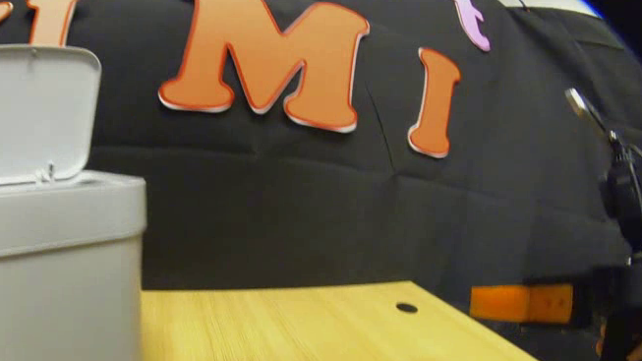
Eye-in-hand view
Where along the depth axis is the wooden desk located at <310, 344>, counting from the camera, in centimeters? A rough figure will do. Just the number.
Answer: 51
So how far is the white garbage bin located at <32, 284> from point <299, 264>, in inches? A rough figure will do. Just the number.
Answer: 23
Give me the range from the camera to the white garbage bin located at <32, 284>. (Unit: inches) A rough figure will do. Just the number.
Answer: 6
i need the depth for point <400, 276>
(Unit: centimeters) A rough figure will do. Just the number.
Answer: 87
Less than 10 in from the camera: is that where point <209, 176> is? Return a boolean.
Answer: False
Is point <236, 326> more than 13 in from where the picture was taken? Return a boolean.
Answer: True
